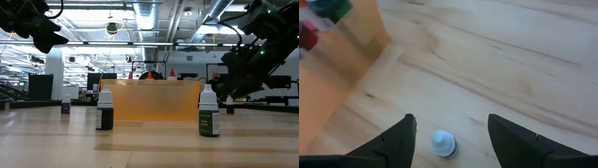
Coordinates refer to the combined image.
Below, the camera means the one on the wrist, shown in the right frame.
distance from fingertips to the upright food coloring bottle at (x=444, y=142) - 16 millimetres
